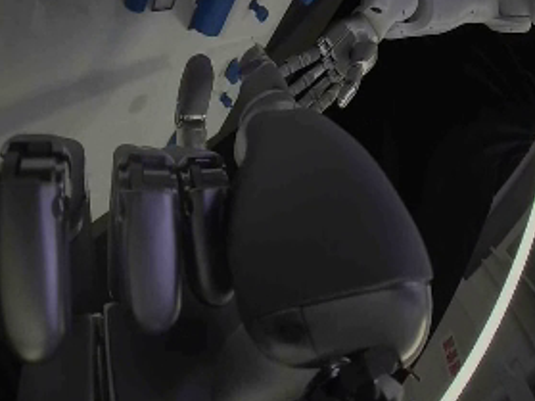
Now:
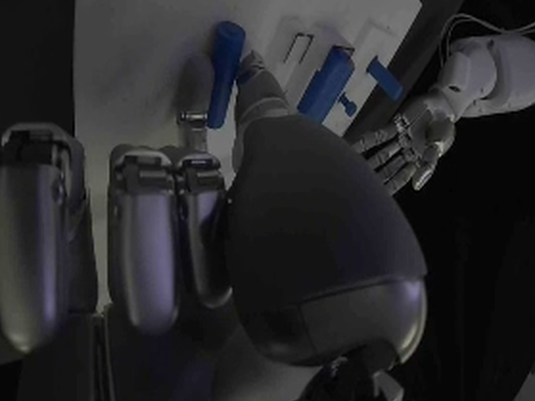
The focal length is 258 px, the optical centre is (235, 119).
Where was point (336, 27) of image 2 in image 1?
out of view
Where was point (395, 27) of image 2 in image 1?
out of view
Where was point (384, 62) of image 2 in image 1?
out of view
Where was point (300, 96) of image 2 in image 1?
out of view
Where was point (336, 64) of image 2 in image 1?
out of view
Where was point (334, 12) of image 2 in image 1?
out of view
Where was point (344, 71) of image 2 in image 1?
out of view
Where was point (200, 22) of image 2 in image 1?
out of view
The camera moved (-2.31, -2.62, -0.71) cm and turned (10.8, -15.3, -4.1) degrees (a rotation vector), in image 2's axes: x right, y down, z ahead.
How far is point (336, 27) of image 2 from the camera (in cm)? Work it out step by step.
Same point in image 1: out of view, so can't triangulate
Estimated depth ≈ 19.4 cm
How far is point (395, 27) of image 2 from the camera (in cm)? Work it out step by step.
Same point in image 1: out of view, so can't triangulate
Estimated depth ≈ 27.6 cm
